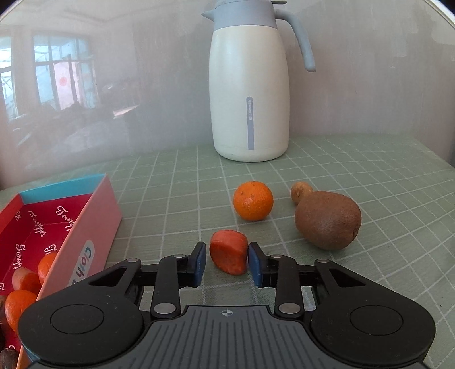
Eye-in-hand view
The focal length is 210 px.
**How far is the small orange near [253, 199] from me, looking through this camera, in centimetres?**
18.8 centimetres

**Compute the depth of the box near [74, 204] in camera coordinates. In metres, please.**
0.206 metres

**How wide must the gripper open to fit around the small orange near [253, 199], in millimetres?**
37 millimetres

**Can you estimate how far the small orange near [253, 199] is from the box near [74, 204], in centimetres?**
20.5 centimetres

